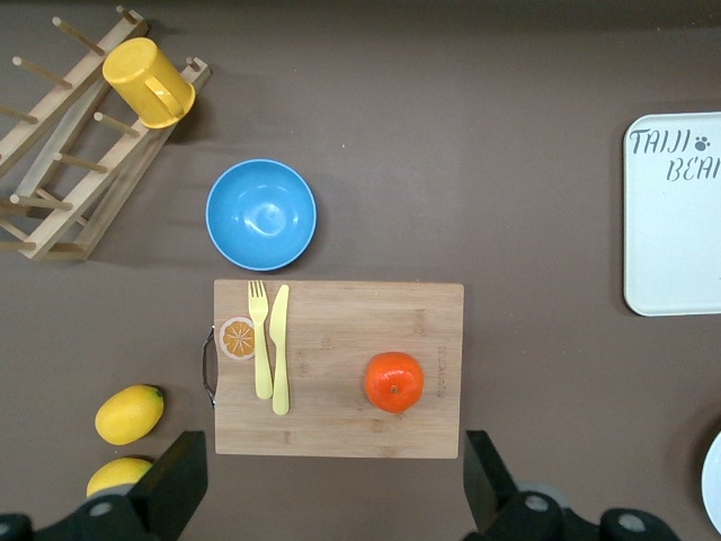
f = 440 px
<question>Let me know the depth of point (109, 470). Report lengths in inches. Say it as you would aloud.</question>
<answer>twenty-two inches</answer>
<question>What's the camera depth reading for point (621, 152) (inches)? Say it as you would aloud.</question>
<answer>twenty-three inches</answer>
<question>need distance point (109, 470) to point (206, 245)
Report lengths in inches. Say it as you would aloud.</question>
<answer>twelve inches</answer>
<question>Please compute the straight-line distance between point (544, 222) and point (621, 152). Report lengths in inches. Say it as you would aloud.</question>
<answer>five inches</answer>
<question>Estimate the true distance between point (185, 79) and point (542, 163). Report lengths in inches. Say it as you would aloud.</question>
<answer>nineteen inches</answer>
<question>Find the distance between point (542, 163) and the camera. Report lengths in inches. Say it as you would aloud.</question>
<answer>twenty-three inches</answer>
<question>Is the gap between the camera and point (388, 396) smaller than 10 inches?</question>
<answer>no</answer>
